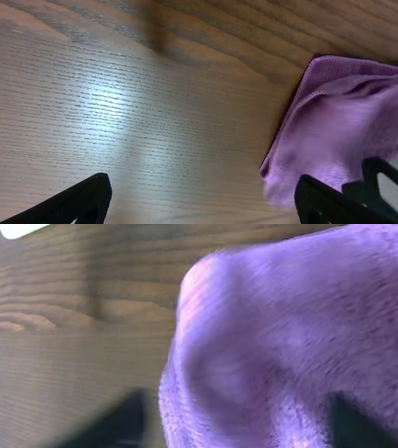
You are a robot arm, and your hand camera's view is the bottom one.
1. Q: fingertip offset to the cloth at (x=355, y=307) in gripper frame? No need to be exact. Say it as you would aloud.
Right: six centimetres, then up: one centimetre, then forward: five centimetres.
